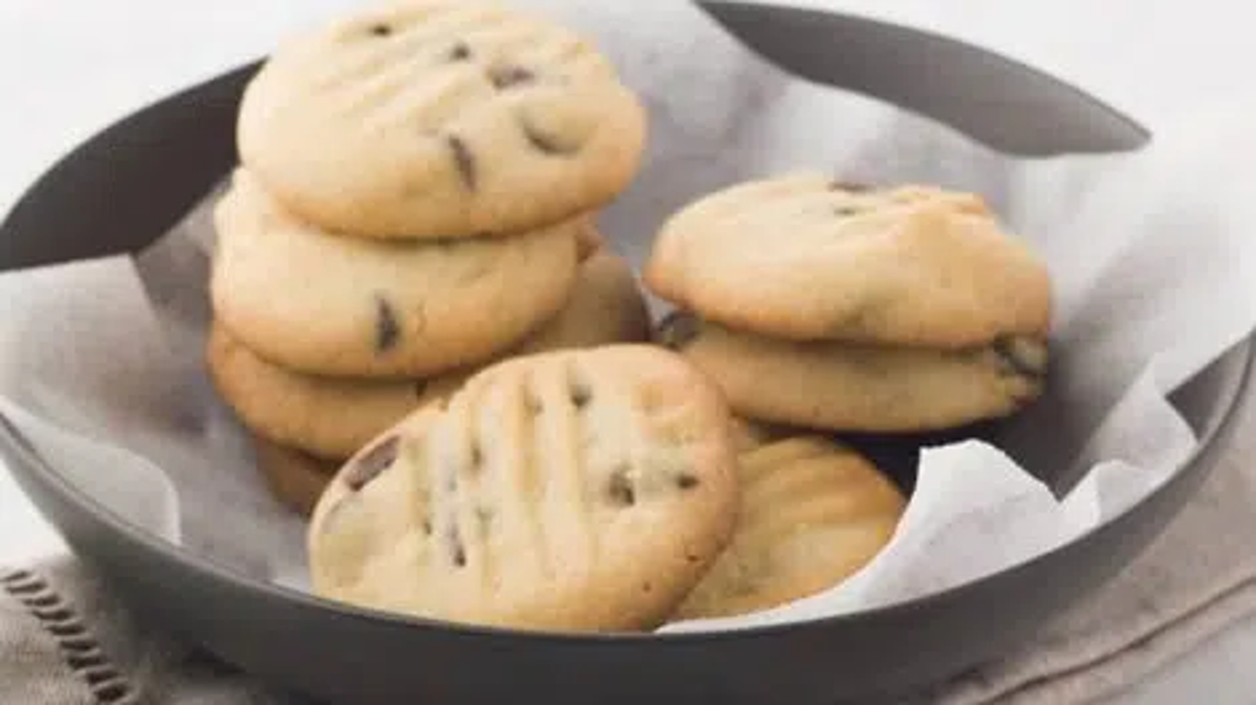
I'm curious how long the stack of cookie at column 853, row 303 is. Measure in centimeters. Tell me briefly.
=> 6.2 centimeters, roughly.
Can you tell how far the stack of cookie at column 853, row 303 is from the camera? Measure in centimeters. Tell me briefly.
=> Around 47.3 centimeters.
